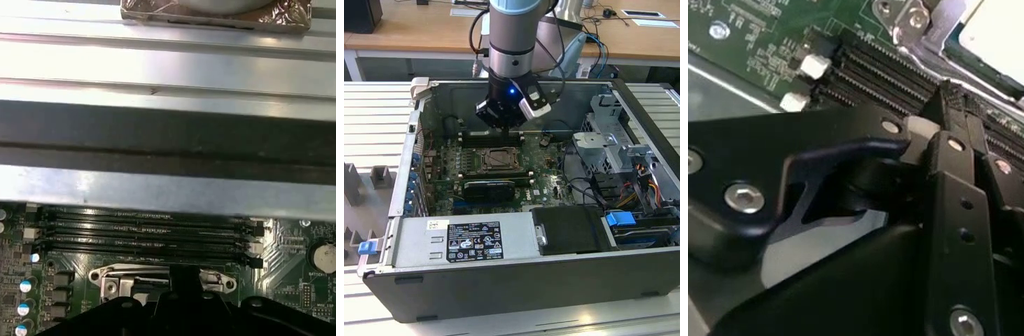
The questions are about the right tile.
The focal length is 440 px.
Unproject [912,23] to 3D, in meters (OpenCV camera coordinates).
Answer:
(0.021, -0.055, 0.161)

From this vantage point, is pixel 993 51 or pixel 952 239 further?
pixel 993 51

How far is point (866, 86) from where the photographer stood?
18.5 centimetres

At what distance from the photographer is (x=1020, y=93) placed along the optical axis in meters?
0.17

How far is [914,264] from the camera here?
78mm

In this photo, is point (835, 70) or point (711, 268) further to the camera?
point (835, 70)

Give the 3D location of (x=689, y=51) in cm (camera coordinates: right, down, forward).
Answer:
(-7.0, -5.0, 19.5)

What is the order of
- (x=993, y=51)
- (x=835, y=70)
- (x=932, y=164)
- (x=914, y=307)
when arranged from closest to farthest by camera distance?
1. (x=914, y=307)
2. (x=932, y=164)
3. (x=993, y=51)
4. (x=835, y=70)

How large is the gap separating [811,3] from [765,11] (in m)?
0.02

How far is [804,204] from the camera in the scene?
9.8 cm

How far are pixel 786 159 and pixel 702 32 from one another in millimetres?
126

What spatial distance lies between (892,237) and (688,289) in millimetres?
35

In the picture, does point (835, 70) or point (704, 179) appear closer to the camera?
point (704, 179)

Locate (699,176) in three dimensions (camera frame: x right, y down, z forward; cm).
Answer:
(-2.5, 0.1, 7.5)

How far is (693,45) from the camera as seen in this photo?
0.19m

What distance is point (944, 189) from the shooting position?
91 millimetres

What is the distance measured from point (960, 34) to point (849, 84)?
0.05 m

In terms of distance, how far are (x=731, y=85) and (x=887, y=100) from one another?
0.07 m

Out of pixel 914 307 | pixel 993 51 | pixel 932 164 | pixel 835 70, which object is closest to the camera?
pixel 914 307

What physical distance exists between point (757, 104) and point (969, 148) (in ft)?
0.36

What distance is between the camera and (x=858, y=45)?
0.571 ft

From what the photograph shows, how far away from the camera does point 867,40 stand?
0.575ft

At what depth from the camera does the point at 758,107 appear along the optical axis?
0.20m
